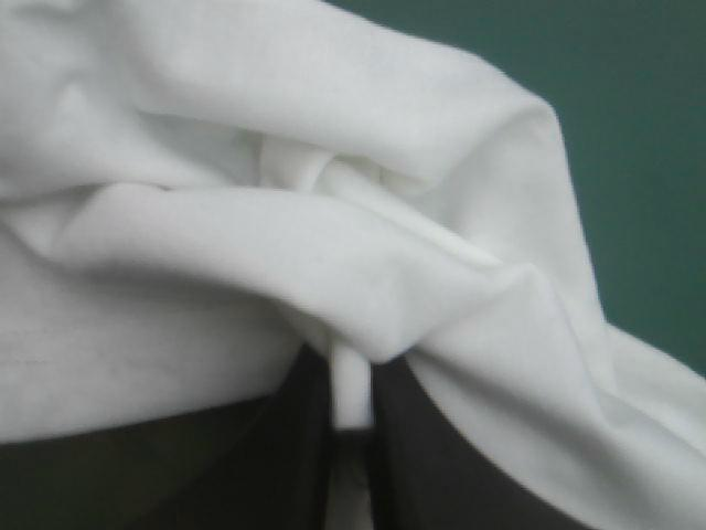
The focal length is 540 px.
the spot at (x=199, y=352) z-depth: 12 centimetres
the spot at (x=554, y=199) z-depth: 12 centimetres
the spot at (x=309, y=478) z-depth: 7 centimetres
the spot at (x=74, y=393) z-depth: 12 centimetres
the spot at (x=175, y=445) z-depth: 13 centimetres
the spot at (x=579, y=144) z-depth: 13 centimetres
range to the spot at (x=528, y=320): 12 centimetres
